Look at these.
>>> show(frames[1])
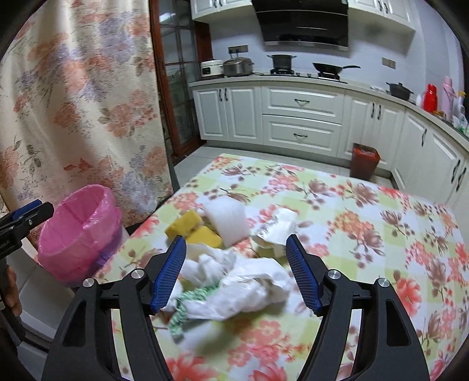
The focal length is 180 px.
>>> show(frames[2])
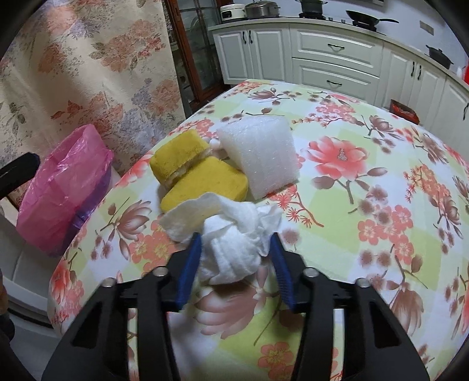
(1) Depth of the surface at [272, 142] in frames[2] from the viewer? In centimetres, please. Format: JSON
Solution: {"value_cm": 14.2}
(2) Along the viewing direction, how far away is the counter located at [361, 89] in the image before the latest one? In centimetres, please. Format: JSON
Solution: {"value_cm": 97.6}
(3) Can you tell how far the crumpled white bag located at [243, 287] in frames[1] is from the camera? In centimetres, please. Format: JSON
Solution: {"value_cm": 16.6}
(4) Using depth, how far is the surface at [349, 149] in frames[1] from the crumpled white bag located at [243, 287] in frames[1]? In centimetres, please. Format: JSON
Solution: {"value_cm": 162.2}
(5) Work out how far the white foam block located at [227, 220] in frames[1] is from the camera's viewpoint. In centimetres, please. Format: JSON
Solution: {"value_cm": 27.7}
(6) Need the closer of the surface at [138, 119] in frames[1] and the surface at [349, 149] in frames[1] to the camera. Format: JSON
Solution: {"value": "surface at [138, 119] in frames[1]"}
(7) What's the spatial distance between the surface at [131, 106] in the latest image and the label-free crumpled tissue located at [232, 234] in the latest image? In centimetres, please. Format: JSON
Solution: {"value_cm": 47.9}
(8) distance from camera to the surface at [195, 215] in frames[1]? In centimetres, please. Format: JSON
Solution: {"value_cm": 28.0}
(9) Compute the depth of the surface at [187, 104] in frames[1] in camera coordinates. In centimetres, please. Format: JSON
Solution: {"value_cm": 194.1}
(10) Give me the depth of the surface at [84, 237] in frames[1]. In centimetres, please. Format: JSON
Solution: {"value_cm": 22.8}
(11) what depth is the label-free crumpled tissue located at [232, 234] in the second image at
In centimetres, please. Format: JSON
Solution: {"value_cm": 10.2}
